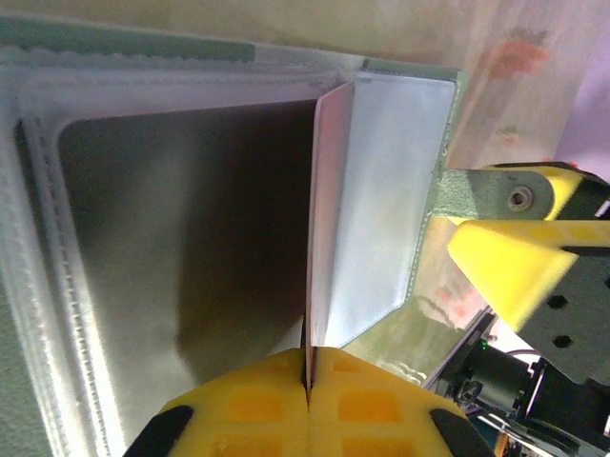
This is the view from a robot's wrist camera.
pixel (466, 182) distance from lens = 7.1 inches
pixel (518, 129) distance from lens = 11.5 inches
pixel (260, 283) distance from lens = 3.9 inches
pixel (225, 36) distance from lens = 2.7 inches
